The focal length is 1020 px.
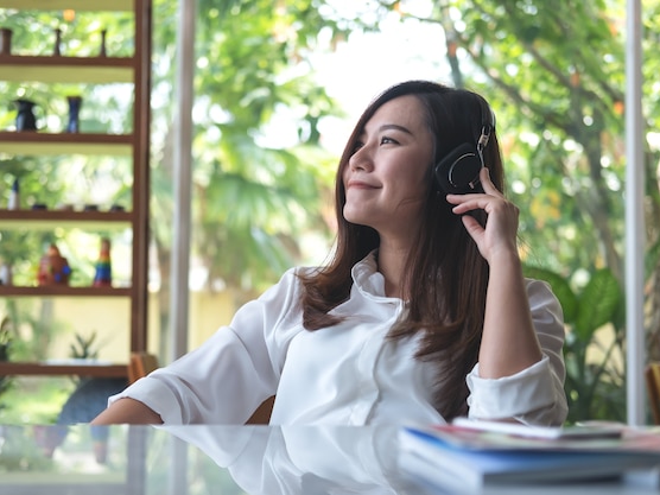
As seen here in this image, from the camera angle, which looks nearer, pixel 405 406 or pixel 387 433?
pixel 387 433

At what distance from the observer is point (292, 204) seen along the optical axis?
4.78 metres

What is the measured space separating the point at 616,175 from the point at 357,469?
12.6 ft

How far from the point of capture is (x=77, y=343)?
4040 millimetres

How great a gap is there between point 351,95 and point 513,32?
0.76 metres

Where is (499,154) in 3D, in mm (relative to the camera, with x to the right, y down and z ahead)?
(300, -164, 1802)

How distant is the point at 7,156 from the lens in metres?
4.17

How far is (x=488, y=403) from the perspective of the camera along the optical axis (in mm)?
1395

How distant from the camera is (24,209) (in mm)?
3684

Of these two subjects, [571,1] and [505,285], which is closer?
[505,285]

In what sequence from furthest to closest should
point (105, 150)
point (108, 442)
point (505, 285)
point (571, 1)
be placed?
point (571, 1) → point (105, 150) → point (505, 285) → point (108, 442)

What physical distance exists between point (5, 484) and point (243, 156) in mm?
3795

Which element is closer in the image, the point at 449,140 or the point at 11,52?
the point at 449,140

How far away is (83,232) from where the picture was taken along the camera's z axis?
425cm

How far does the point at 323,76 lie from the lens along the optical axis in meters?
4.47

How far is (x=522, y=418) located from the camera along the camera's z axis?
1.38 m

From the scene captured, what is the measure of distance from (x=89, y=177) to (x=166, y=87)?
1.67 feet

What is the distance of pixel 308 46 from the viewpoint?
4486 mm

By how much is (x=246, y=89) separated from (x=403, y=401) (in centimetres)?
315

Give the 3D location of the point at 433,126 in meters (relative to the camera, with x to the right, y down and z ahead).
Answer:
(0.18, -0.21, 1.78)

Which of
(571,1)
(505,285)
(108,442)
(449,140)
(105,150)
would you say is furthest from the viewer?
(571,1)

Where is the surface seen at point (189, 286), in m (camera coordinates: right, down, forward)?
(-0.58, 0.16, 4.21)

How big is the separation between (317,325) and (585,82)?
3179 millimetres
